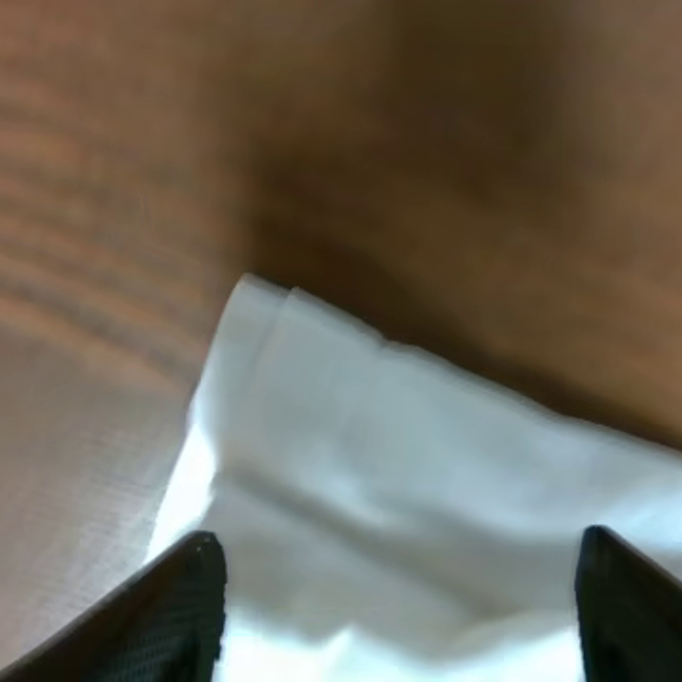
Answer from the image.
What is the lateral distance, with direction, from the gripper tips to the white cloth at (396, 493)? right: 3 mm
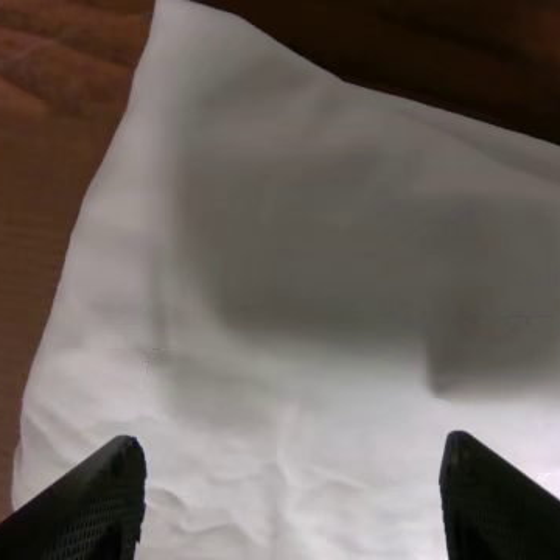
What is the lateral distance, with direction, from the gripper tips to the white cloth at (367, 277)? right: 24 mm
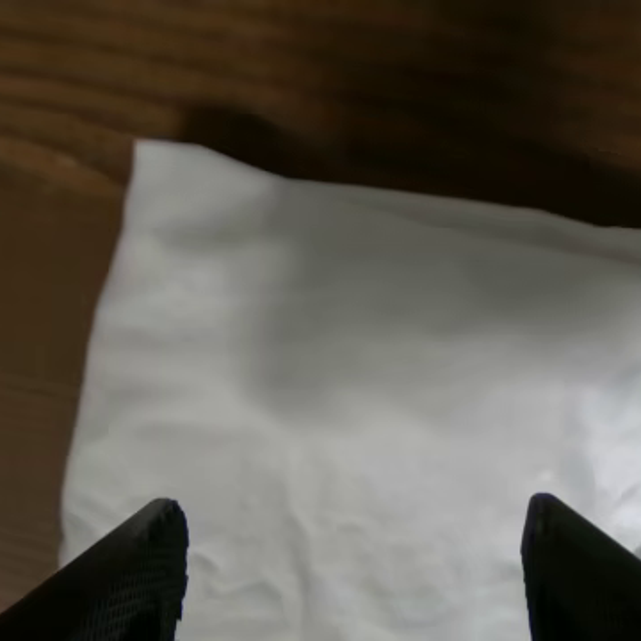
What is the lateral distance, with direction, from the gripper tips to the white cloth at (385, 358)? right: 12 mm
